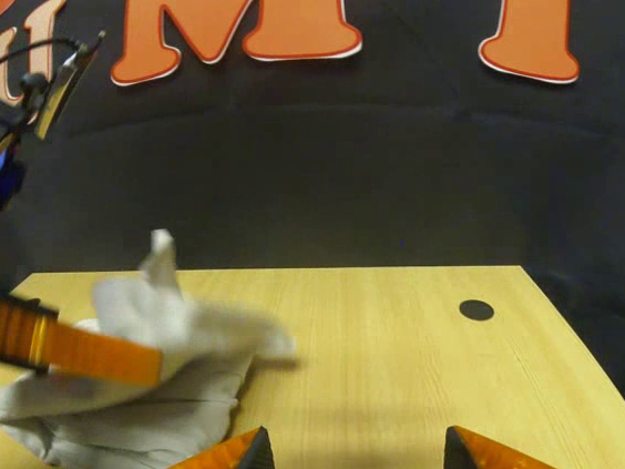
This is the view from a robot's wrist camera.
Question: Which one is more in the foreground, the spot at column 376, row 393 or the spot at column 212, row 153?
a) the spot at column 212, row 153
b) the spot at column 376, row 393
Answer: b

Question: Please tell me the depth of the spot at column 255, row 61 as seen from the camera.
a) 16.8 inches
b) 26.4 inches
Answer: a

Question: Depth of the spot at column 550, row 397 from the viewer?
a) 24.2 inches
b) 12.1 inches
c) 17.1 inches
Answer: b

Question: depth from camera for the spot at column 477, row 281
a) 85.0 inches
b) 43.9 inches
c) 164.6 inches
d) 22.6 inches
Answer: d

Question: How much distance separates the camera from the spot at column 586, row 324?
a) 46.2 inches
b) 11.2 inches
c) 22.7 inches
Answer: c

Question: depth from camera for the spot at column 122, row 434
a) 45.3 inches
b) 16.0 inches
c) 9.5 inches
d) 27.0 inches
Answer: c

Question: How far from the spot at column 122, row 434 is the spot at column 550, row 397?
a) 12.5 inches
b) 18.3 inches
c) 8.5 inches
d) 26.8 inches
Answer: b

